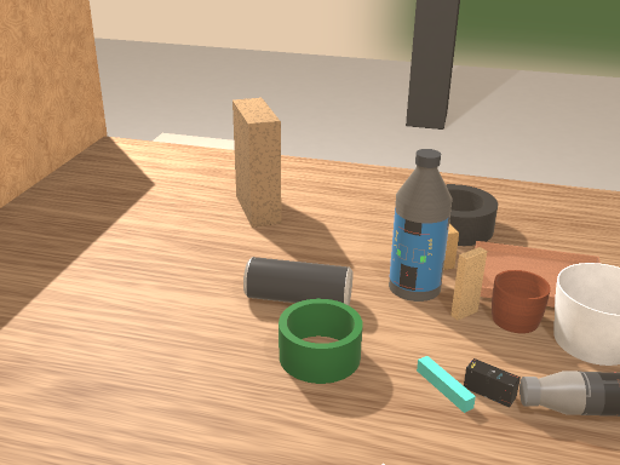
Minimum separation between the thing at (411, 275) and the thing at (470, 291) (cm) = 4.1
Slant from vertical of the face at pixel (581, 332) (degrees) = 8
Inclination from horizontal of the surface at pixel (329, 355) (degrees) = 90
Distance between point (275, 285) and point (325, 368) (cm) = 15.4
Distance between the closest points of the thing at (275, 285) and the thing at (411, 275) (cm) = 5.4
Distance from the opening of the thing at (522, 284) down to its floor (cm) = 5.0
